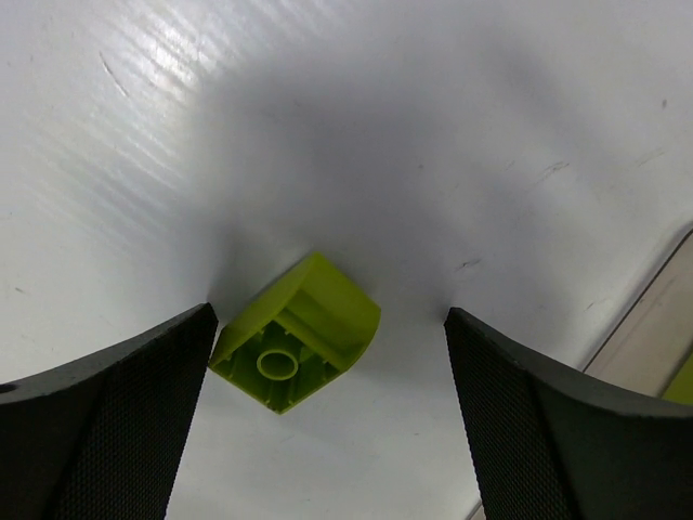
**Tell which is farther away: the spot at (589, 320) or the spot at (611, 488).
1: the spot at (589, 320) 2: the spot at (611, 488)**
1

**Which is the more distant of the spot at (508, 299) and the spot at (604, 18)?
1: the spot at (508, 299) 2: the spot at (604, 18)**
1

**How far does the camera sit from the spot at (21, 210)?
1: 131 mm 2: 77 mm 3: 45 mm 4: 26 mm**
1

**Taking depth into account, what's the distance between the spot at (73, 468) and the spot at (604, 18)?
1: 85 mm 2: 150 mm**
2

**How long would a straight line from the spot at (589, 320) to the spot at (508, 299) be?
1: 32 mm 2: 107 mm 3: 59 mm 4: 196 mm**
1

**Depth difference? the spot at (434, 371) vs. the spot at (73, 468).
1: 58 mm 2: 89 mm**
2

